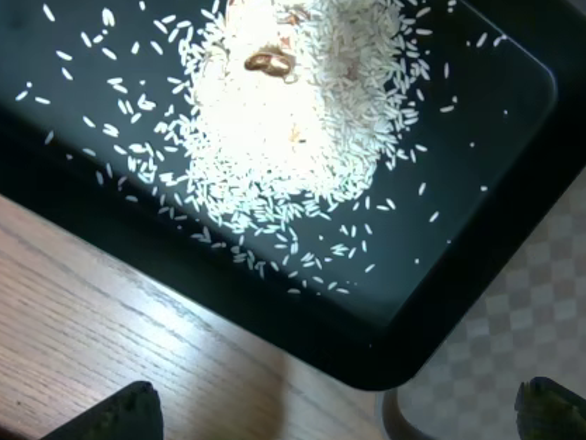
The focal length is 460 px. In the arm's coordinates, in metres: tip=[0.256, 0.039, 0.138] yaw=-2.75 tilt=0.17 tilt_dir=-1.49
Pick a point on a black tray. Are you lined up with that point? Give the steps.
Black tray: at (540, 87)
Going straight down, the gripper lands at: (320, 225)
Gap right in the image ≈ 0.105 m
Gap up in the image ≈ 0.069 m
Image right, in the arm's axes = (cos(yaw), sin(yaw)) = (cos(-2.75), sin(-2.75)) = (-0.924, -0.382)
Image up, in the arm's axes = (-sin(yaw), cos(yaw)) = (0.382, -0.924)
Move = gap right × image right + gap up × image up = 0.105 × (-0.924, -0.382) + 0.069 × (0.382, -0.924) = (-0.071, -0.104) m
Goal = tip + move = (0.256, 0.039) + (-0.071, -0.104) = (0.185, -0.065) m
Distance to move = √((-0.071)² + (-0.104)²) = 0.126 m
Lined up (within 0.02 m)? 0.126 ≥ 0.02, so no
